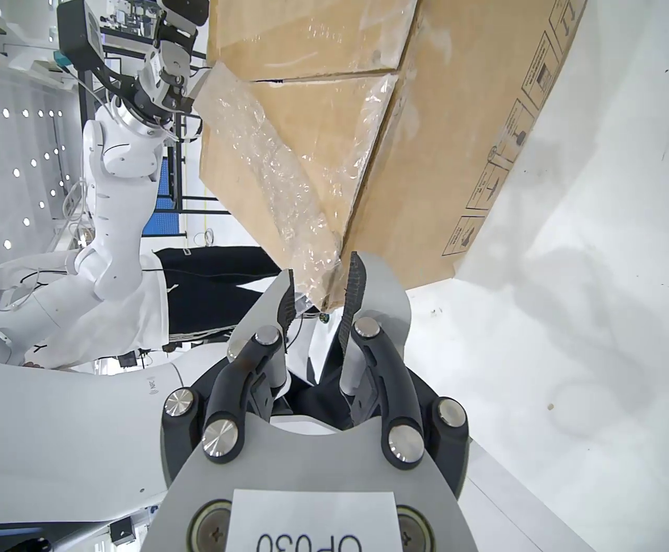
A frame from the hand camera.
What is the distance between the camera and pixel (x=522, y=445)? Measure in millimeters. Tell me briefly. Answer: Pixel (x=522, y=445) sits about 204 millimetres away.
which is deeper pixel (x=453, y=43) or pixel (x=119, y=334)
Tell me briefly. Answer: It's pixel (x=119, y=334).
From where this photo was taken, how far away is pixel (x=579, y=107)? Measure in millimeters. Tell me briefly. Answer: 155 millimetres or so.
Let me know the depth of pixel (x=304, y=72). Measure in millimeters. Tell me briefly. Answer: Close to 141 millimetres.
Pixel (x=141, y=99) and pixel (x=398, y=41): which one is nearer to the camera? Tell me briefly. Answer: Closer: pixel (x=398, y=41)
